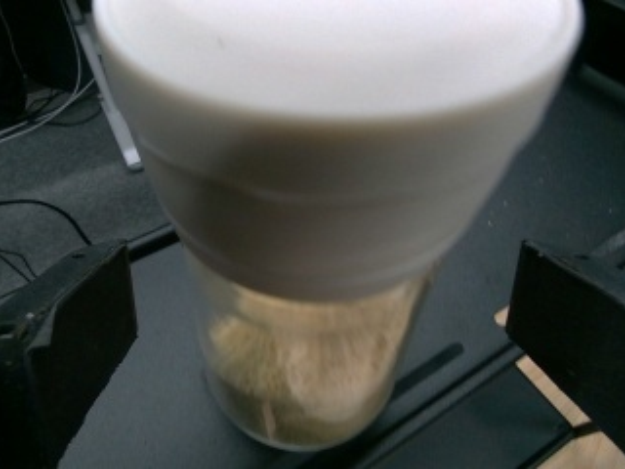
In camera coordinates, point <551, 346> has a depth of 0.09m.
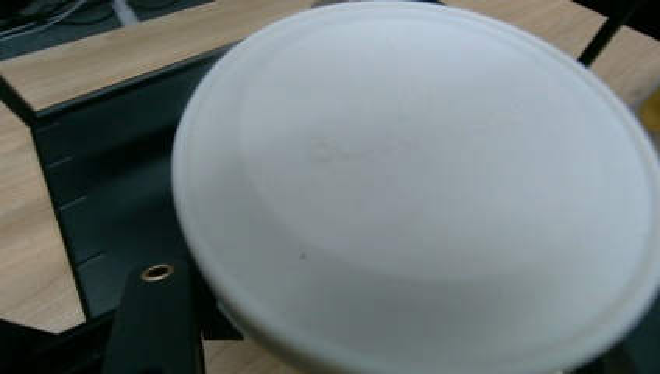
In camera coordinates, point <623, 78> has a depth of 0.31m.
